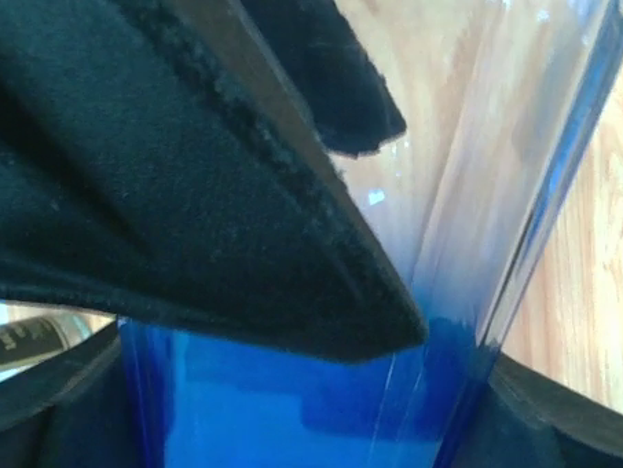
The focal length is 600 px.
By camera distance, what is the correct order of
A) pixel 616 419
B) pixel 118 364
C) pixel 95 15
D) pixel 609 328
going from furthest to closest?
1. pixel 609 328
2. pixel 118 364
3. pixel 616 419
4. pixel 95 15

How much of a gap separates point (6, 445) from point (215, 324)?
1.03 inches

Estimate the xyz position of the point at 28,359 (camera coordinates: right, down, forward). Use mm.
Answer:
(-236, 105, 486)

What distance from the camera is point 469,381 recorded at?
0.099 meters

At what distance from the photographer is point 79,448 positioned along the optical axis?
0.274 feet

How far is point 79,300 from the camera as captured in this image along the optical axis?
6.8 centimetres

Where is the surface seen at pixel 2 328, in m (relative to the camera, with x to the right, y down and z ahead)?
(-0.262, 0.080, 0.495)

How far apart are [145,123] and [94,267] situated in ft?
0.067

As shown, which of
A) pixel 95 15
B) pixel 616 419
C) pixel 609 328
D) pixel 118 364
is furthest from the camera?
pixel 609 328

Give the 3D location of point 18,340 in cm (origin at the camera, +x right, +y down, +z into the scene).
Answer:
(-24.8, 9.0, 49.4)

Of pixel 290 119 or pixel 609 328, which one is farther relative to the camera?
pixel 609 328

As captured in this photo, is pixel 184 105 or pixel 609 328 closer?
pixel 184 105

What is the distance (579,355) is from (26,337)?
43.1 centimetres

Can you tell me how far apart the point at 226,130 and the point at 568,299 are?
26.8 cm

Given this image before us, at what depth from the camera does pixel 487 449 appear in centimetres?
9.2

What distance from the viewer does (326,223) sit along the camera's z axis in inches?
2.44

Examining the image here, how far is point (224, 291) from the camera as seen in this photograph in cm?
6.8

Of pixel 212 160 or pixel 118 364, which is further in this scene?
pixel 118 364

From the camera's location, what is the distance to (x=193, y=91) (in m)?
0.050

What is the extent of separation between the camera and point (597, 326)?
277 millimetres

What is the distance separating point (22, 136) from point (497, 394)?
73mm

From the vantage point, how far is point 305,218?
61 millimetres

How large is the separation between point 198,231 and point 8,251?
0.021m
